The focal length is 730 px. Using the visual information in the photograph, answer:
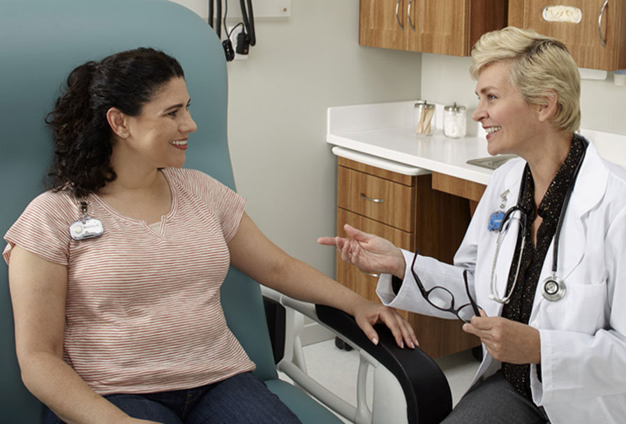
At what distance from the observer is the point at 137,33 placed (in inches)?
60.1

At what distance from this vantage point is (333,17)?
2859mm

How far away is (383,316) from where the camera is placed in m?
1.44

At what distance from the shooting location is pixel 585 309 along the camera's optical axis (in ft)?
4.50

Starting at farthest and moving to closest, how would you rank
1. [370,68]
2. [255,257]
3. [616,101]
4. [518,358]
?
[370,68]
[616,101]
[255,257]
[518,358]

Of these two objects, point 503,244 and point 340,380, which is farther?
point 340,380

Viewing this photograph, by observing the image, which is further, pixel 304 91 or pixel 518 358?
pixel 304 91

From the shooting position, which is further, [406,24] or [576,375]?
[406,24]

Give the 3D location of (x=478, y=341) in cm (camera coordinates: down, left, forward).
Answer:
(51, -66, 289)

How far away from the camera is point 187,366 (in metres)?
1.40

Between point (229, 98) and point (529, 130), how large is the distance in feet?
4.68

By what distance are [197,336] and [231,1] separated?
150 centimetres

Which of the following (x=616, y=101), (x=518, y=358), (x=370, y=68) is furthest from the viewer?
(x=370, y=68)

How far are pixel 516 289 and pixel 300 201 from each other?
1526 mm

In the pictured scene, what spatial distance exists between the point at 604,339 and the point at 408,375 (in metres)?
0.38

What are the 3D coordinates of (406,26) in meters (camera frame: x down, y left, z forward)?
(-0.70, -0.35, 2.74)

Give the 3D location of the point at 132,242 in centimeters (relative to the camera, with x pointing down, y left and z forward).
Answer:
(6, 34, 139)

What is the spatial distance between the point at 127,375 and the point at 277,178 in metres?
1.60

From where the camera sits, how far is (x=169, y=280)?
1.41 m

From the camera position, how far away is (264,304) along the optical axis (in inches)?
66.2

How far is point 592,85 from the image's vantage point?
2.50m

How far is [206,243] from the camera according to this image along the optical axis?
1.47 metres

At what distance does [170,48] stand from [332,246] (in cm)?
165
